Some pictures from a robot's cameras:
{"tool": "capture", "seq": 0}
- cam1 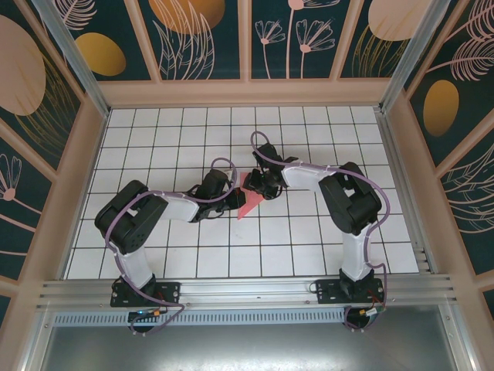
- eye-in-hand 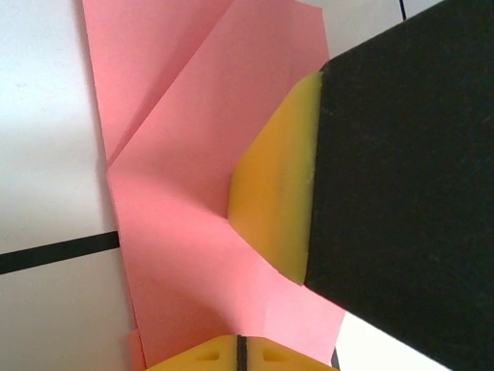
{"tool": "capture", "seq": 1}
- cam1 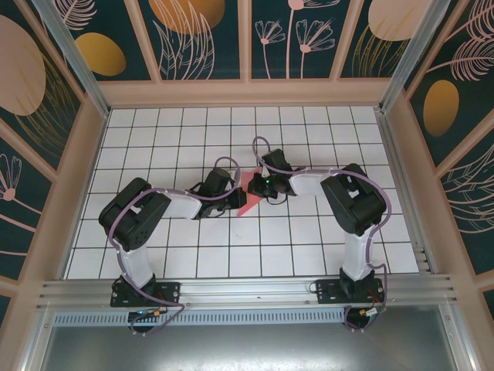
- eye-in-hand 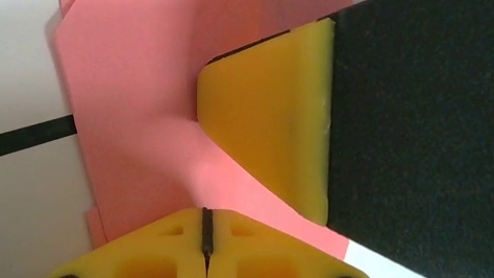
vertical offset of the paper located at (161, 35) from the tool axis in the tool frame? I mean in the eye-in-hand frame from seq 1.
38 mm up.
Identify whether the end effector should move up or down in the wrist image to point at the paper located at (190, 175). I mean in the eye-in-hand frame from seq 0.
Up.
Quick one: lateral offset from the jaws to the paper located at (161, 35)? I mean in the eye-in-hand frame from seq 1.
11 mm left.
